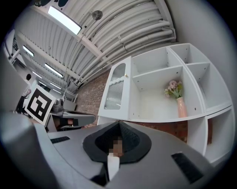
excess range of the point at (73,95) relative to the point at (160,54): 210 cm
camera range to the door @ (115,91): 47 cm
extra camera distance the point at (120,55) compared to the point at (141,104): 62 cm
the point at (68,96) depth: 274 cm
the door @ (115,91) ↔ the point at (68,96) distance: 377 cm
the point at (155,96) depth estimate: 49 cm
